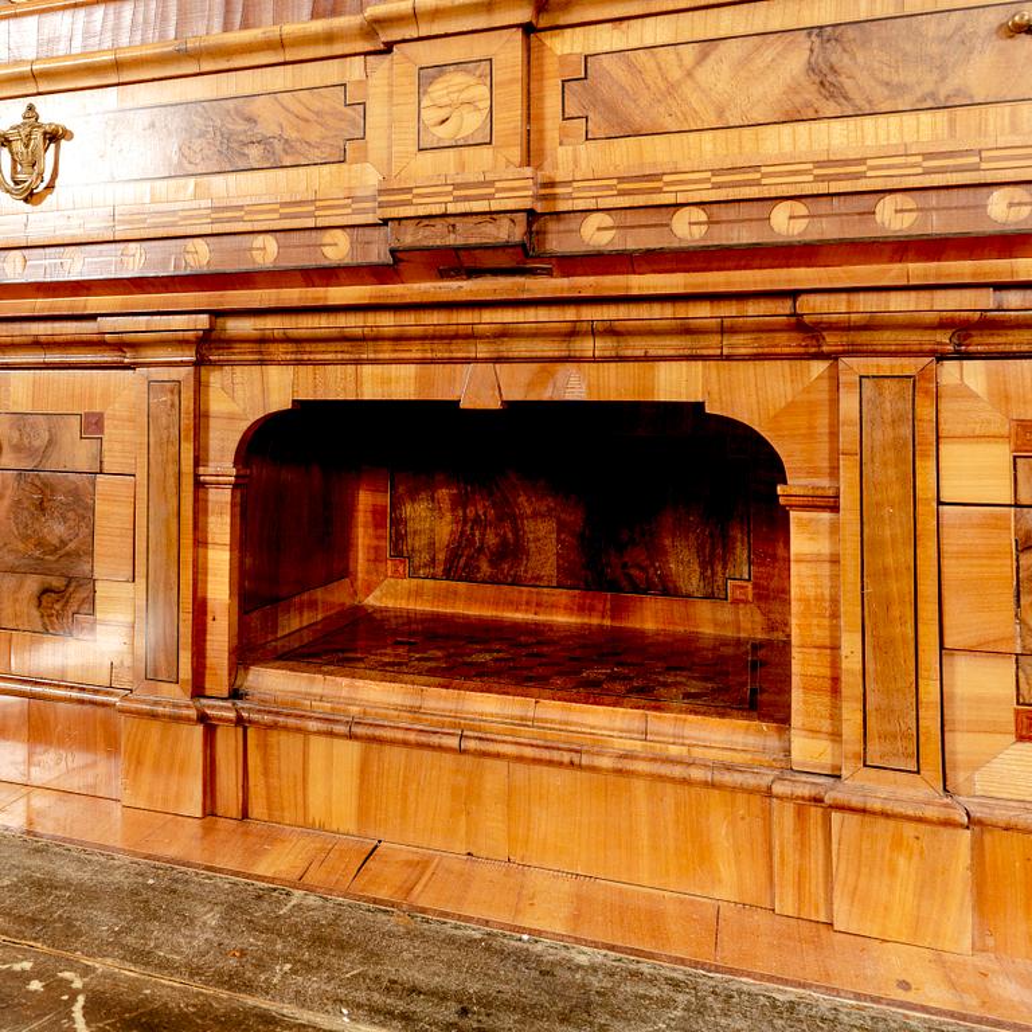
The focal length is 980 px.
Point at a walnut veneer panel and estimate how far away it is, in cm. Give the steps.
Position in the image: (798, 77)
Endpoints: (565, 101), (1016, 53)
Span in the image = √((1016 - 565)² + (101 - 53)²) = 454 px
True span ≈ 38.6 cm
Depth = focal length × true span / span in the image = 980 × 38.6 / 454 = 83.3 cm
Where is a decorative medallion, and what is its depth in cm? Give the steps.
Position in the image: (454, 105)
Endpoints: (441, 147), (468, 61)
Span in the image = √((468 - 441)² + (147 - 61)²) = 90 px
True span ≈ 8.3 cm
Depth = focal length × true span / span in the image = 980 × 8.3 / 90 = 90.4 cm
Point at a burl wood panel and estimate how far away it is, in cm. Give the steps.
Position in the image: (890, 573)
Endpoints: (884, 376), (895, 769)
Span in the image = √((895 - 884)² + (769 - 376)²) = 393 px
True span ≈ 33.1 cm
Depth = focal length × true span / span in the image = 980 × 33.1 / 393 = 82.5 cm
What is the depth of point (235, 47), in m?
0.96
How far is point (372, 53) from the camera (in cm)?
93.2
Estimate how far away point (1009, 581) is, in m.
0.81
